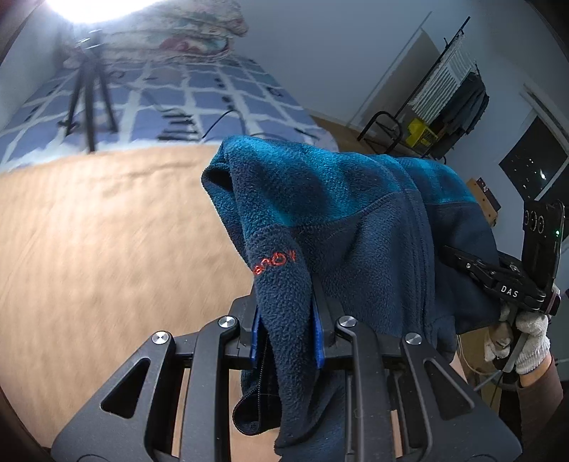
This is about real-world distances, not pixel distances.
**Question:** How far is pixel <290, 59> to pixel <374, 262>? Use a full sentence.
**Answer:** The segment joining pixel <290, 59> and pixel <374, 262> has a length of 60.4 inches.

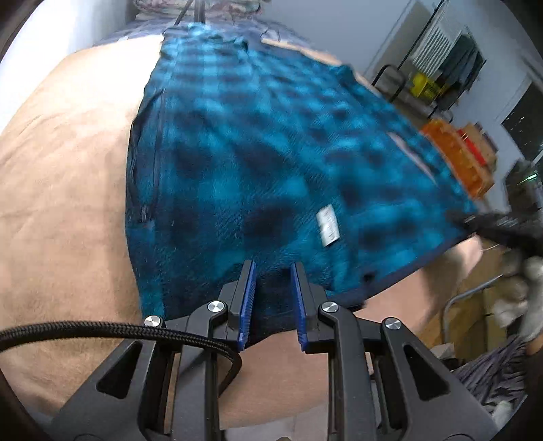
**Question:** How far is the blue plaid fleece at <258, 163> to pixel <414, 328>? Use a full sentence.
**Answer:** The segment joining the blue plaid fleece at <258, 163> and pixel <414, 328> has a length of 8.4 inches.

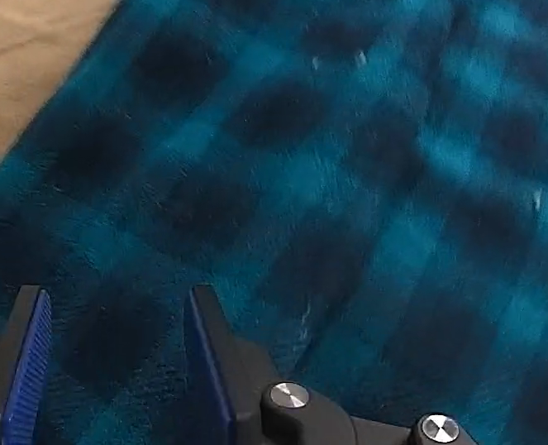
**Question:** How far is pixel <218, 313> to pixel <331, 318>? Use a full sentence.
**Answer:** The segment joining pixel <218, 313> and pixel <331, 318> has a length of 2.7 inches.

